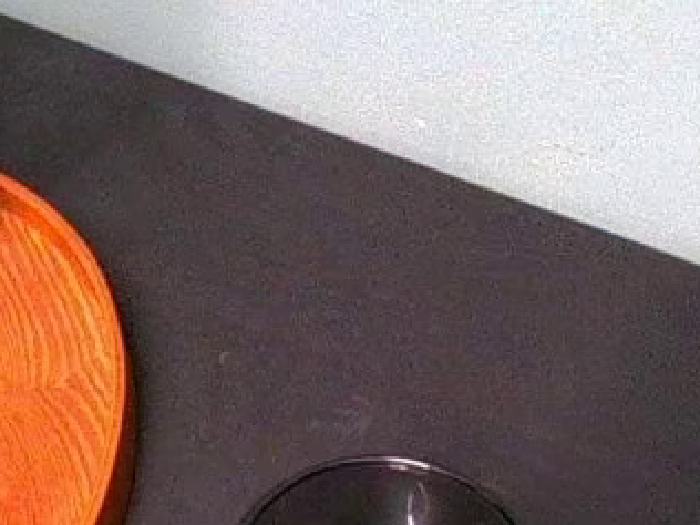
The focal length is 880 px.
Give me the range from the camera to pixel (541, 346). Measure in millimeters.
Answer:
Its depth is about 300 millimeters.
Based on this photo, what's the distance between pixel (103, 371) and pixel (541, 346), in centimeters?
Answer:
Somewhere around 14.8 centimeters.
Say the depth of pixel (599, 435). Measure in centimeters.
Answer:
26.8 centimeters or so.
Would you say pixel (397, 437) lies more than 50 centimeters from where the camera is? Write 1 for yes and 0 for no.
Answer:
0
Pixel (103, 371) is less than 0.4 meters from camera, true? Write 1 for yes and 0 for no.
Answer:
1
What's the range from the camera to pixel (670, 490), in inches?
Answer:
9.9 inches, roughly.
